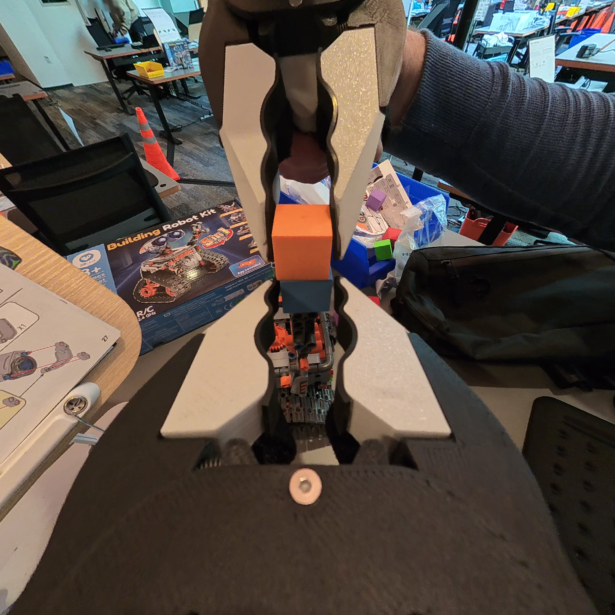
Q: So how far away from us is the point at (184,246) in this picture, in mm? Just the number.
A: 444
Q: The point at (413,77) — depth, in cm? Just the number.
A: 19.0
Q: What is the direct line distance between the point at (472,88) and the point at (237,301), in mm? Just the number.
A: 365
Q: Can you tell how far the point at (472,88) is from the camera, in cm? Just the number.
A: 19.4
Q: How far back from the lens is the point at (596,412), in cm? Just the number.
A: 32.1
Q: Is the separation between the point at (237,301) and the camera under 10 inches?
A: no
